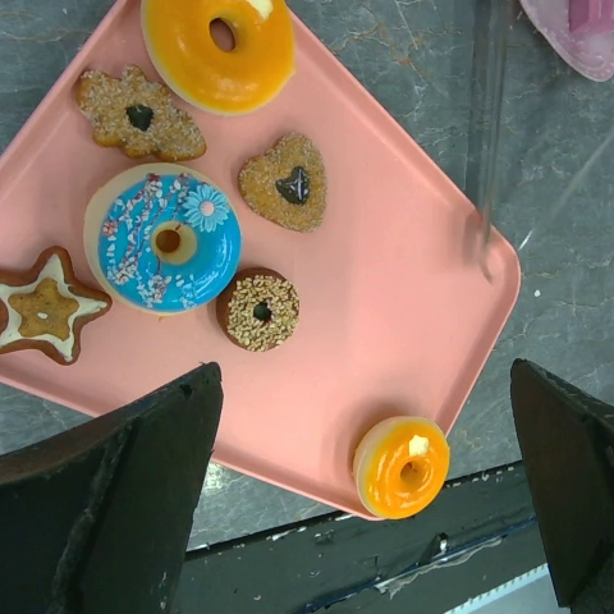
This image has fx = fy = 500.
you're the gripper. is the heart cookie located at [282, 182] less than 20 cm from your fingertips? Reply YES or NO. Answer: YES
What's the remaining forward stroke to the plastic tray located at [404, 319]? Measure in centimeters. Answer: 13.5
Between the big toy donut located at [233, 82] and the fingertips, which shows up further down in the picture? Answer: the fingertips
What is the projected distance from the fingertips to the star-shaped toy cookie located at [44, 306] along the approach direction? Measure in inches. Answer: 2.2
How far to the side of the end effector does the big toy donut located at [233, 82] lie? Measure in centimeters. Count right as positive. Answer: -5.9
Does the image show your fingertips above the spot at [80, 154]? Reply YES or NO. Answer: NO
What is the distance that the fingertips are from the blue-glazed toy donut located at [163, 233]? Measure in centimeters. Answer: 14.0
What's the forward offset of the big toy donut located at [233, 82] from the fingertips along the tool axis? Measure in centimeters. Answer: 14.1
